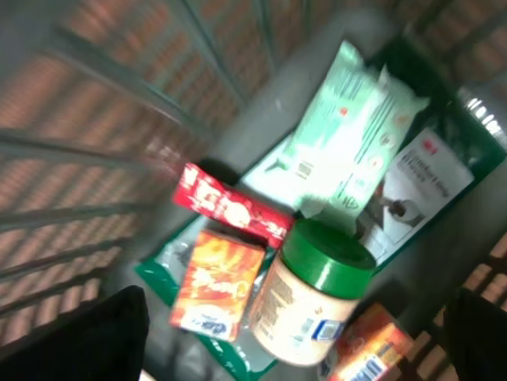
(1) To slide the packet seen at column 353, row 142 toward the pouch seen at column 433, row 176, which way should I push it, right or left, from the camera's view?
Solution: right
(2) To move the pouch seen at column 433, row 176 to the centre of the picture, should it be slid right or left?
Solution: left
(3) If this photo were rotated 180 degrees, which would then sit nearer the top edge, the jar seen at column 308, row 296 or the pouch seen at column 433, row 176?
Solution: the jar
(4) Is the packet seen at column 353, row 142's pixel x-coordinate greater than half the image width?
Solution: yes
